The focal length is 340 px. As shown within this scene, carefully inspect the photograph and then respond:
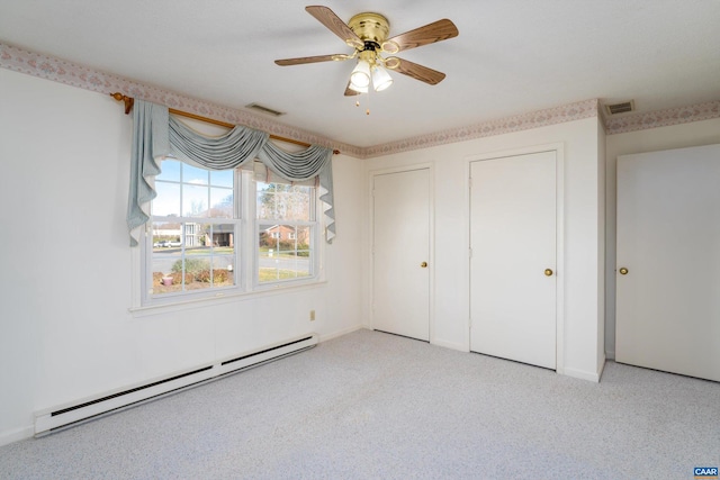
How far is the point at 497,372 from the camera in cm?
320

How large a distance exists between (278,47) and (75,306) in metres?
2.21

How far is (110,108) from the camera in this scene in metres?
2.50

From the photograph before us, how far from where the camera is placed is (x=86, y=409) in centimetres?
233

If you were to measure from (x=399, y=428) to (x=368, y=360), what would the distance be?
1.23m

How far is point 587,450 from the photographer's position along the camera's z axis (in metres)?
2.05

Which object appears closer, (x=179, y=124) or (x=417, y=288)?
(x=179, y=124)

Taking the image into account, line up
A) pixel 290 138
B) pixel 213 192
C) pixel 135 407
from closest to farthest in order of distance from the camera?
pixel 135 407
pixel 213 192
pixel 290 138

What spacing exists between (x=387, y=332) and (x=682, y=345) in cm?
291

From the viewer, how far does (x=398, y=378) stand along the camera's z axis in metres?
3.07

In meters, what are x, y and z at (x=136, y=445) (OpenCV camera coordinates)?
(-1.37, 1.26, 2.09)

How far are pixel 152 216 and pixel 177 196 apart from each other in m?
0.27

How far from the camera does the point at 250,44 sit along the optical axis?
2090mm

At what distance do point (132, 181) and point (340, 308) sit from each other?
2.65m

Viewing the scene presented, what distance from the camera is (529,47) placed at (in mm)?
2111

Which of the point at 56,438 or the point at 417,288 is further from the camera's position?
the point at 417,288

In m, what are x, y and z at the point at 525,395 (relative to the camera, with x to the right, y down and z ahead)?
(1.33, 1.25, 2.75)

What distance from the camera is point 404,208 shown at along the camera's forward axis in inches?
167

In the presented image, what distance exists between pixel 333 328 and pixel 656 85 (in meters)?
3.83

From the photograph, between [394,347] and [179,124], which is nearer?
[179,124]

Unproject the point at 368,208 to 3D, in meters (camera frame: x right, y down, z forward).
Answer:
(0.11, -0.42, 4.58)

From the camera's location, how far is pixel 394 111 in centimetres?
322

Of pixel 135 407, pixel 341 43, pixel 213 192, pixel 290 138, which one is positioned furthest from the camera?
pixel 290 138
